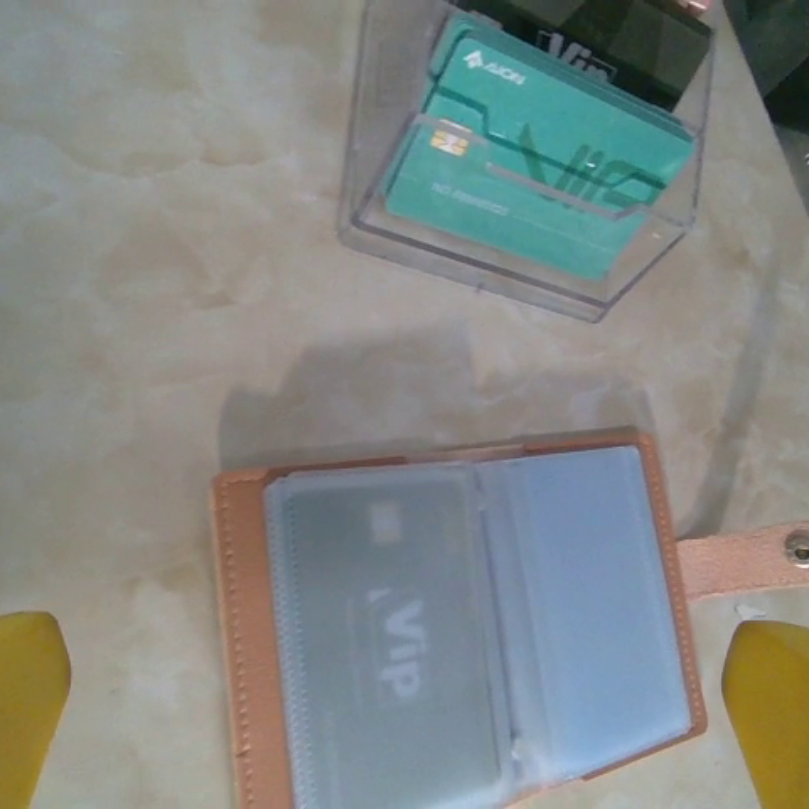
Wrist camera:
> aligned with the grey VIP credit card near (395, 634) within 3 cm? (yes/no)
no
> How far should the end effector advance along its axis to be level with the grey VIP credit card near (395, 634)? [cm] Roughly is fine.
7 cm
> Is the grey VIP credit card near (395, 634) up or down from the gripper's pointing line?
down
